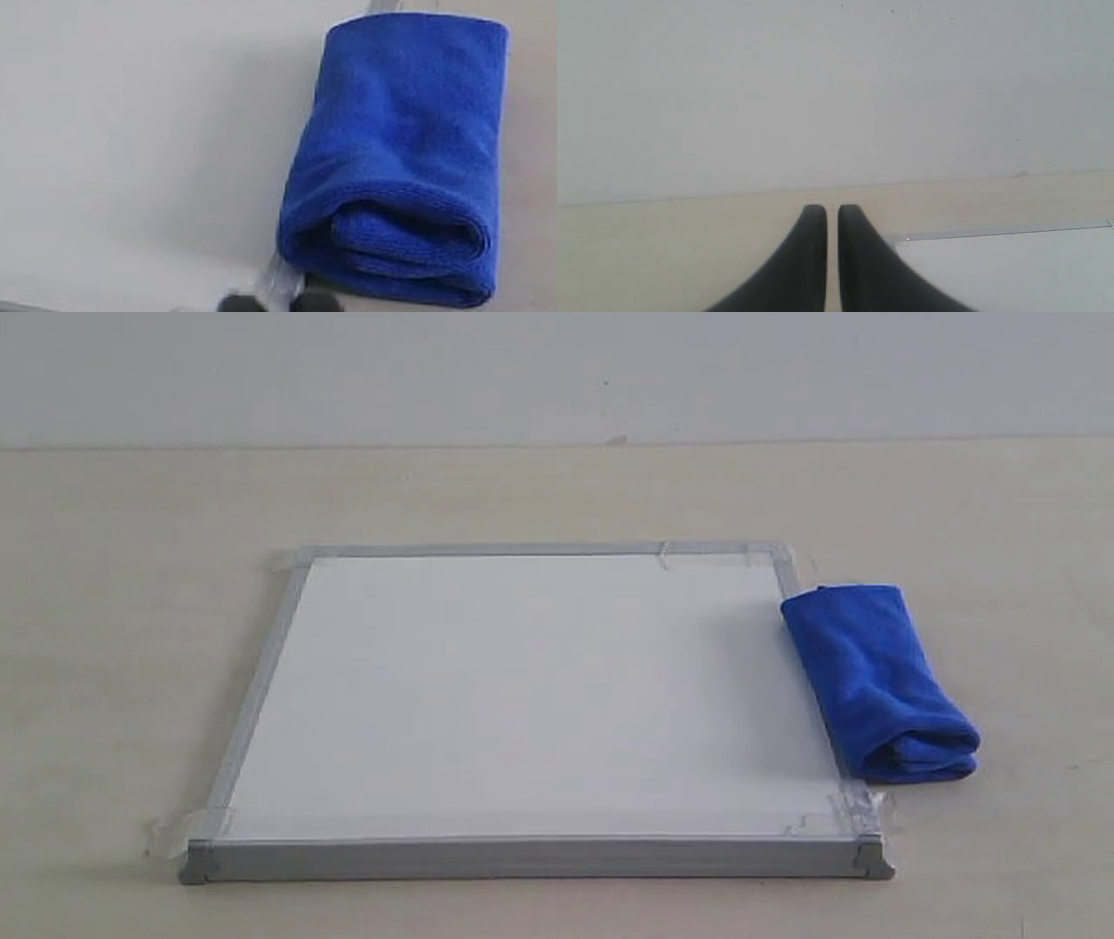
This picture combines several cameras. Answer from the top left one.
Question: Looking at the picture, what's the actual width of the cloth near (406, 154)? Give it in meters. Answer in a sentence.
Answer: The real-world width of the cloth near (406, 154) is close to 0.079m.

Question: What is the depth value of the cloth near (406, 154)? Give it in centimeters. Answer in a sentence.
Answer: The cloth near (406, 154) has a depth from the camera of 36.4cm.

